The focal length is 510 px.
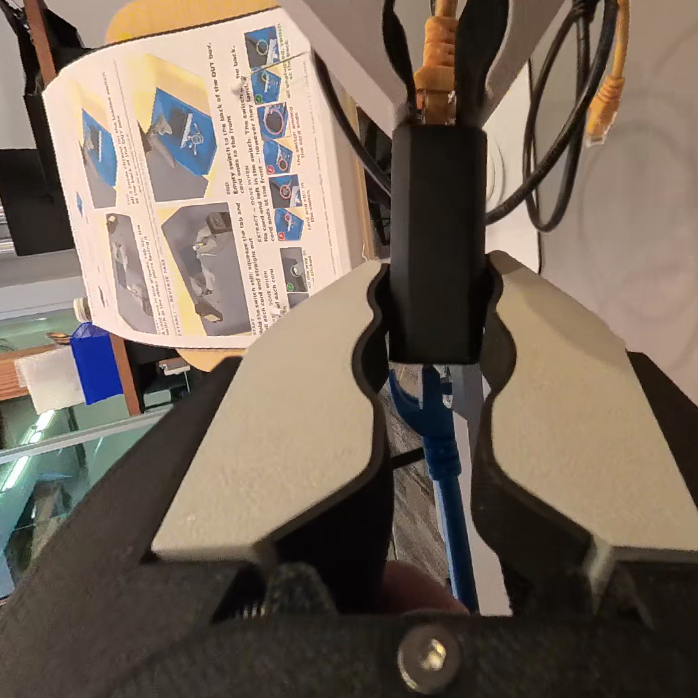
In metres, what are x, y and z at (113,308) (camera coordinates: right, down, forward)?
(-0.259, -0.053, 0.636)

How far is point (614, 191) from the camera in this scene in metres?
0.345

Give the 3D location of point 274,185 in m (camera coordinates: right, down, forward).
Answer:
(-0.059, -0.145, 0.448)

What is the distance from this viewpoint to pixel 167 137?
18.88 inches

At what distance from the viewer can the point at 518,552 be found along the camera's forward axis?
0.233 feet

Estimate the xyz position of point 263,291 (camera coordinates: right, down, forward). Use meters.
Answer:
(-0.073, -0.058, 0.493)

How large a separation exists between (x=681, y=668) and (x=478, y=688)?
0.019 metres

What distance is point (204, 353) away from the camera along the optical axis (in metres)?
0.551

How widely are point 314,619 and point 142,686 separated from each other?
1.6 cm

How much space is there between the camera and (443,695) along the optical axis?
49 mm

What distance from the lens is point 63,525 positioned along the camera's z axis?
74 millimetres

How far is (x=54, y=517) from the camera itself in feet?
16.574

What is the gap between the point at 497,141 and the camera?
0.460 meters

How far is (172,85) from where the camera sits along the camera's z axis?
0.459 metres
